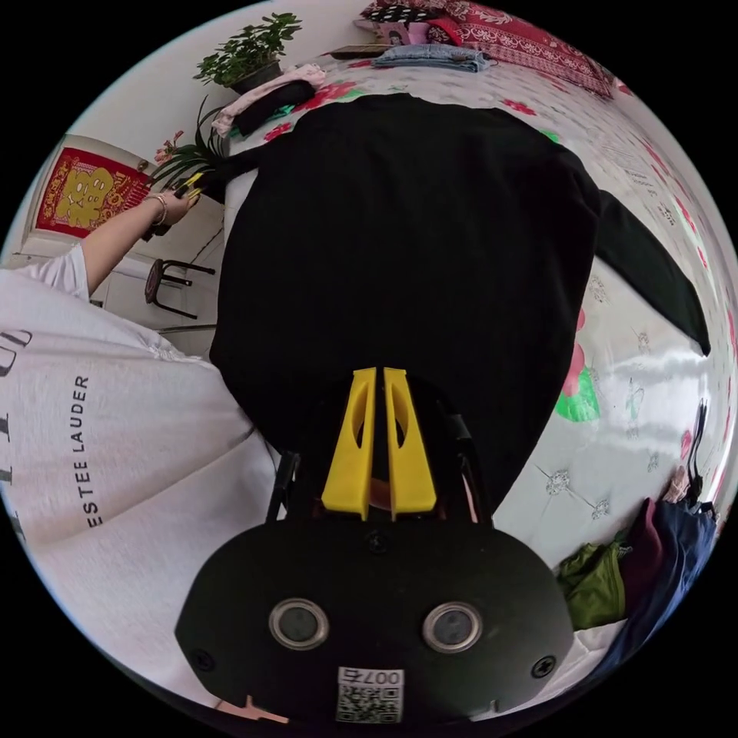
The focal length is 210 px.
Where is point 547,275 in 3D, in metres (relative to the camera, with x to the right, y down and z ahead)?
(0.199, -0.107, 0.172)

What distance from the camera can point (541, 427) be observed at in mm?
180

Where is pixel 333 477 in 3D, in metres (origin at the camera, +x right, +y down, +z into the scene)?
(-0.011, 0.034, 0.066)

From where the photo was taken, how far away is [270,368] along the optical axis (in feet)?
0.839

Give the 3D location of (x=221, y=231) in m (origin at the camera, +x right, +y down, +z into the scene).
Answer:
(-1.303, -1.263, 1.407)

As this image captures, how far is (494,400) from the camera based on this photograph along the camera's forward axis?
196 mm

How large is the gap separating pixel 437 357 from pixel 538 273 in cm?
15.3

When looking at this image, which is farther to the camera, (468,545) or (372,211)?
(372,211)

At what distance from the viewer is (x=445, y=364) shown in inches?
8.15

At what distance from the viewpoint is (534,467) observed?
186 millimetres

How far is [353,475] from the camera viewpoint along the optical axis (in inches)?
2.62

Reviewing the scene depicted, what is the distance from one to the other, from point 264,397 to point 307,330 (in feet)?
0.352

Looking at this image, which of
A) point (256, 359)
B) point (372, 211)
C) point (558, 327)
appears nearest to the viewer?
point (558, 327)

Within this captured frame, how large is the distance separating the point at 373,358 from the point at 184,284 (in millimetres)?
2291

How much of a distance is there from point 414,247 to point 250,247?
0.226m

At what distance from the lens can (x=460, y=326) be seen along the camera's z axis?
0.660 feet

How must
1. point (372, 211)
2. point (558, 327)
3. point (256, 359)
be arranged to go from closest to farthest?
point (558, 327), point (372, 211), point (256, 359)

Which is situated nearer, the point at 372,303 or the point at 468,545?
the point at 468,545

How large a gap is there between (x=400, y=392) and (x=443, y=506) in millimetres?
55

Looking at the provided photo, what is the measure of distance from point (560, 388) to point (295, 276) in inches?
12.86

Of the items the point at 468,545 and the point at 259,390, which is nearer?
the point at 468,545

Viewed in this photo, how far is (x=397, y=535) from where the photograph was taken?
1.77 inches

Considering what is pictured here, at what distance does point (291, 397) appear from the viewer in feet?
0.832
